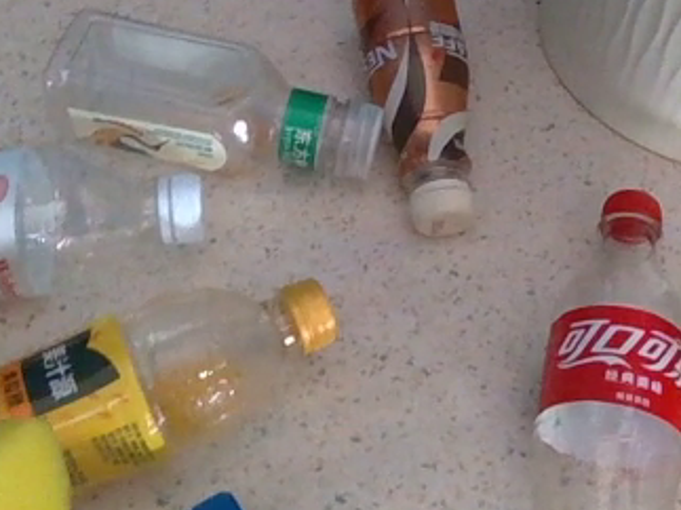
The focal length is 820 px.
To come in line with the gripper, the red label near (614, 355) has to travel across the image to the left.
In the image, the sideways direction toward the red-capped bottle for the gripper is right.
